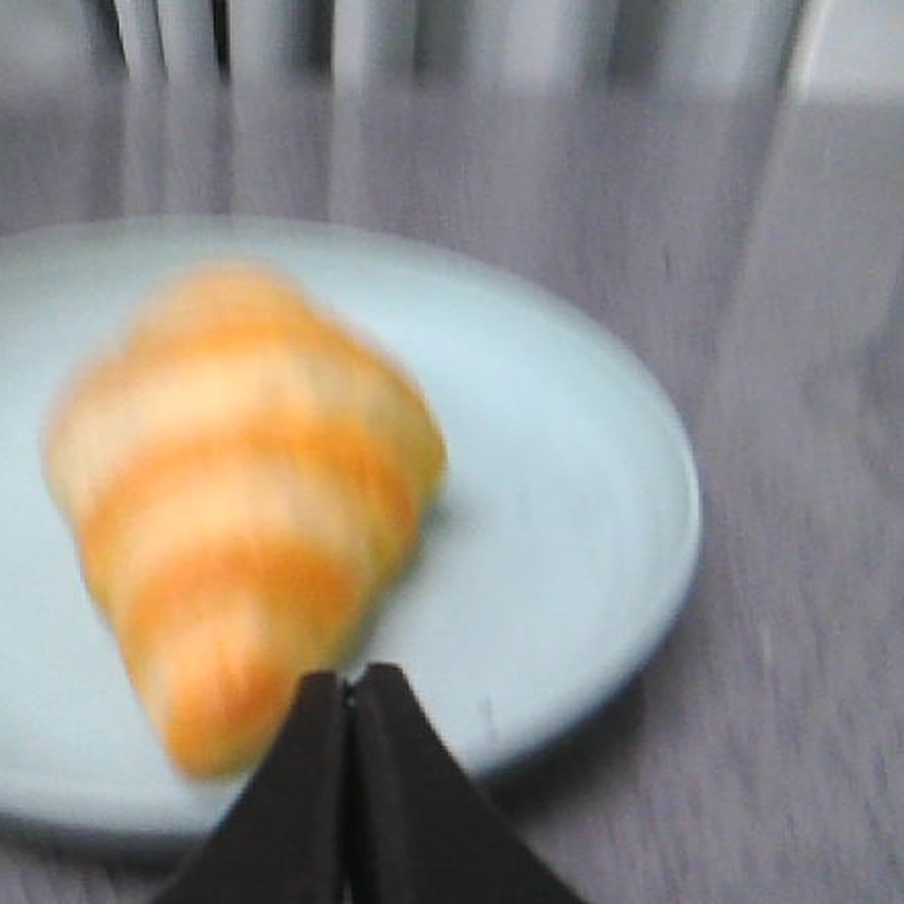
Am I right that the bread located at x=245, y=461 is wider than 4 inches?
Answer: No
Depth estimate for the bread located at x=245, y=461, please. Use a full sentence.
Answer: The camera sees the bread located at x=245, y=461 at a depth of 18.9 centimeters.
